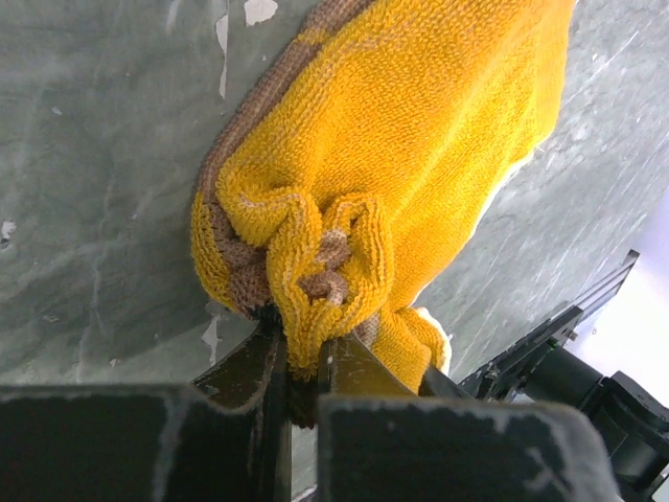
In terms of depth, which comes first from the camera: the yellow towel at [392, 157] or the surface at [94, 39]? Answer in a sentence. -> The surface at [94, 39] is closer.
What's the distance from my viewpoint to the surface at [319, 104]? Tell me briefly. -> Depth: 115 mm.
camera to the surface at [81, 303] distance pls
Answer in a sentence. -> The camera is 112 mm from the surface at [81, 303].
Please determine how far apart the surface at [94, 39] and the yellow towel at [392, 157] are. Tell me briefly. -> Best guess: 82 mm.
